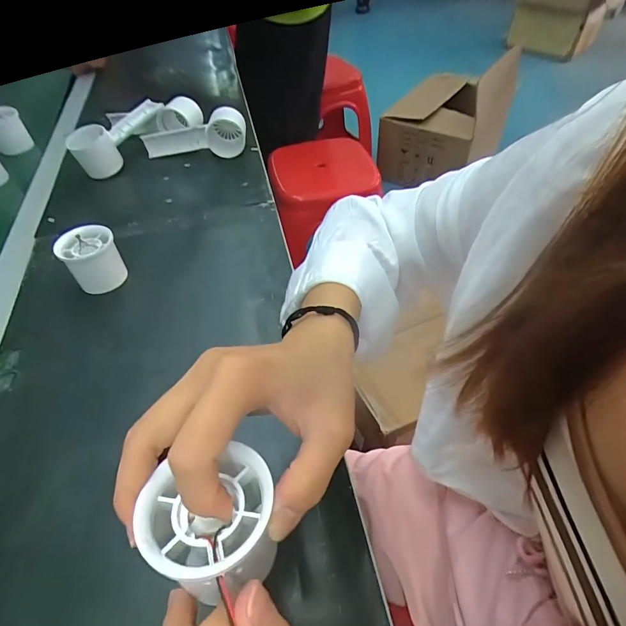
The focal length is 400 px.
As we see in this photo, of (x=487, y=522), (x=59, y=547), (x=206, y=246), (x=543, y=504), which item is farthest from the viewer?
(x=206, y=246)

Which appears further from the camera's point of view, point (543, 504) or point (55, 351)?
point (55, 351)

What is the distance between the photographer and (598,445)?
187mm

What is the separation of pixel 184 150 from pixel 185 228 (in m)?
0.207

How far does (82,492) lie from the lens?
29.5 cm

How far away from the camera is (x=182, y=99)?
0.679 meters

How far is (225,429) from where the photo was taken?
6.19 inches

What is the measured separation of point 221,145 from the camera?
2.141 ft

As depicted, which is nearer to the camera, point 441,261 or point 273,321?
point 441,261

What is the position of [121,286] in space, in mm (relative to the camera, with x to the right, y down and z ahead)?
(-218, -30, 455)

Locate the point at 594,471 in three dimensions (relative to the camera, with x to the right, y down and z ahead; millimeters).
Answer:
(134, 76, 191)

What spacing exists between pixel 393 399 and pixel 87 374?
492 mm

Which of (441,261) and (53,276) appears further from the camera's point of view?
(53,276)

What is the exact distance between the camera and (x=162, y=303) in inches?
17.43

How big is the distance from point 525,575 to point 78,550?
327mm

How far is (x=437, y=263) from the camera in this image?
1.014 feet

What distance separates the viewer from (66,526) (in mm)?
282

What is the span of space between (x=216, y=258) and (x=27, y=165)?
385 millimetres

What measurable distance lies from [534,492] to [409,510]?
0.705 ft

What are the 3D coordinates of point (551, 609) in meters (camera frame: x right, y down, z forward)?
(0.174, 0.216, 0.292)

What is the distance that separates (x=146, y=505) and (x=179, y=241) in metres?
0.382

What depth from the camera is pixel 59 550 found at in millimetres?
274

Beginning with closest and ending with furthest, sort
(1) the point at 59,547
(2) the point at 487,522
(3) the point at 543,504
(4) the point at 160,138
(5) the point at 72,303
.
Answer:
1. (3) the point at 543,504
2. (1) the point at 59,547
3. (2) the point at 487,522
4. (5) the point at 72,303
5. (4) the point at 160,138
